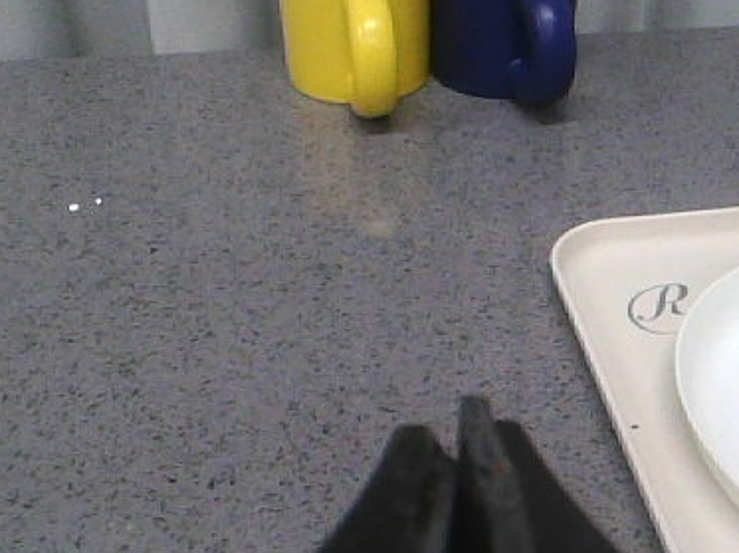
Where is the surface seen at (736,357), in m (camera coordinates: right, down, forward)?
(0.143, 0.032, 0.371)

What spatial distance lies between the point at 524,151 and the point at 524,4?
0.079 meters

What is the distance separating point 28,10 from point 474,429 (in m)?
0.592

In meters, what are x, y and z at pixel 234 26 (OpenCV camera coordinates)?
(-0.086, -0.161, 0.638)

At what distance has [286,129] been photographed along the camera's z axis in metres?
0.550

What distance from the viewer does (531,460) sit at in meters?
0.104

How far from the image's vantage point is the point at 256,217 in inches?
18.79

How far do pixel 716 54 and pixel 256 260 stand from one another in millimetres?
346

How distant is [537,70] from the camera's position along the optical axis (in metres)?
0.525

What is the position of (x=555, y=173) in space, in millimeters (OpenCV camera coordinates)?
(97, -54, 498)

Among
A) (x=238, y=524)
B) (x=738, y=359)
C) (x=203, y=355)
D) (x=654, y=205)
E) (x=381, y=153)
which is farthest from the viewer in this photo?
(x=381, y=153)

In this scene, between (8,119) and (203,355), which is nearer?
(203,355)

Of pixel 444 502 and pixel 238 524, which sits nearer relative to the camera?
pixel 444 502

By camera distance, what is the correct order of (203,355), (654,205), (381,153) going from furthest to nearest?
(381,153)
(654,205)
(203,355)

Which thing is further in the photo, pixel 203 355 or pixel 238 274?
pixel 238 274

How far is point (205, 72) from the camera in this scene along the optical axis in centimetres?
61.4

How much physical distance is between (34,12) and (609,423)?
0.465 metres

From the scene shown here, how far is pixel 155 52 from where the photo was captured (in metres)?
0.648

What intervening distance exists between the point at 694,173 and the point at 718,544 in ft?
0.785

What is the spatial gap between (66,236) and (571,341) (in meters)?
0.241

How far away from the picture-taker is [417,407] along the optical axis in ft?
1.197

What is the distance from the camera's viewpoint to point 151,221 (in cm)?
47.8

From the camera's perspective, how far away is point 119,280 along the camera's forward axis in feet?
1.444
